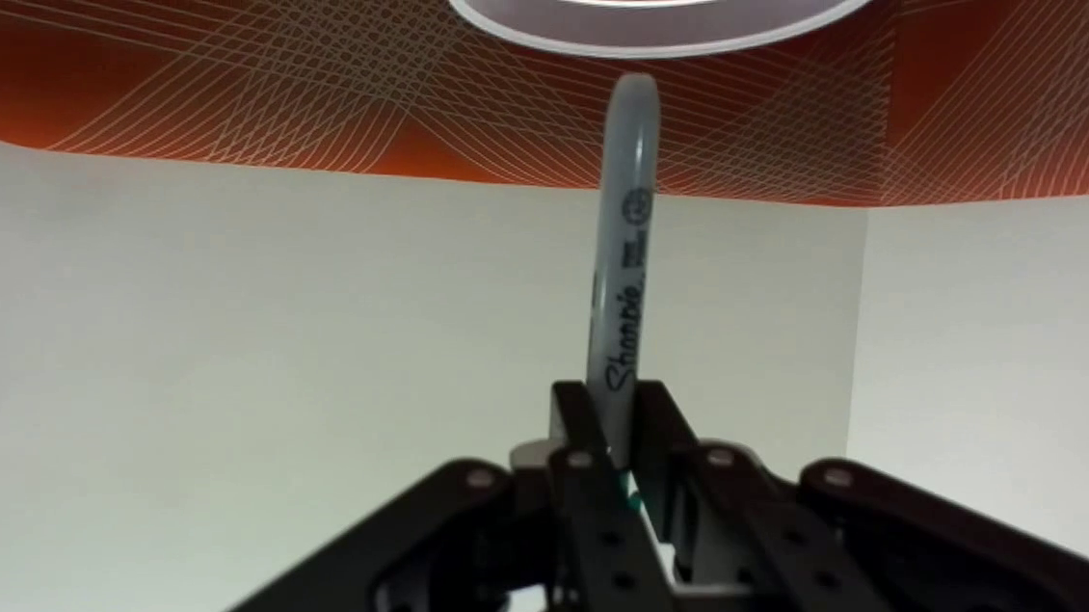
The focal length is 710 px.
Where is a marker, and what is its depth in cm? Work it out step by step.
Pixel: (632, 117)
Endpoints: (595, 268), (645, 272)
Apparent size = √((645 − 595)² + (272 − 268)²) = 50 px
Real size ≈ 1.1 cm
Depth = focal length × real size ÷ apparent size = 710 × 1.1 ÷ 50 = 15.6 cm
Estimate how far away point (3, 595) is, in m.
0.90
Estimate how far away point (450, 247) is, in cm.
99.7
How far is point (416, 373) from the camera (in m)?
1.02
